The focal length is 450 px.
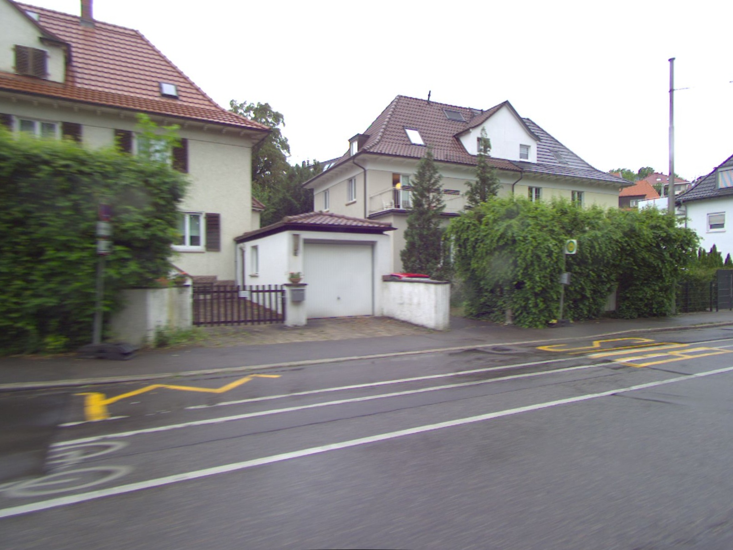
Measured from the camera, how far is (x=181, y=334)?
10263mm

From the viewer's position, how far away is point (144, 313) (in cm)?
853

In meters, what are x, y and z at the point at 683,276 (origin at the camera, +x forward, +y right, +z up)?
(19.54, 13.60, -0.04)

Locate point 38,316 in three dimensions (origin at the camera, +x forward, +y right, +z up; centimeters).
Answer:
(748, -550, -66)

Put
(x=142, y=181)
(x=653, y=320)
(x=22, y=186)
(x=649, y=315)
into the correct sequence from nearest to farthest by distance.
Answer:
(x=22, y=186) < (x=142, y=181) < (x=653, y=320) < (x=649, y=315)

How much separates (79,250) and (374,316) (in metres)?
8.23

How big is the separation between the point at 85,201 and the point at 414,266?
12.9m

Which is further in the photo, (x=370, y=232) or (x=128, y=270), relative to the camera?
(x=370, y=232)

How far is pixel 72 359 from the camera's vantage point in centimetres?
743

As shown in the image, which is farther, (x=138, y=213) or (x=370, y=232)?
(x=370, y=232)

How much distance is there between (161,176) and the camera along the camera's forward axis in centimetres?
822

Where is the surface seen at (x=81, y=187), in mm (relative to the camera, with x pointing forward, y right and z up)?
(7465, -4753, 1399)

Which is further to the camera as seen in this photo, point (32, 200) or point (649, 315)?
point (649, 315)

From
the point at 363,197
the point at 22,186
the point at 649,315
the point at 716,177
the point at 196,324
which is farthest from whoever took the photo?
the point at 716,177

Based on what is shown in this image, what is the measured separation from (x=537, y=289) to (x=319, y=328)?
22.0ft

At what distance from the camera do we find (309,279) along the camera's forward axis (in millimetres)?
13892

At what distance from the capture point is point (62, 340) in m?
7.75

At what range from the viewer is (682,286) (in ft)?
63.0

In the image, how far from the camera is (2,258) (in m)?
7.09

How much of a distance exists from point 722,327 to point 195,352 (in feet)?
50.5

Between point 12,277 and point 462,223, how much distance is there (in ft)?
38.4

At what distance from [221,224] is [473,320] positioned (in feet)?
36.8

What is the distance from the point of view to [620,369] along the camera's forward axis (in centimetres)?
749
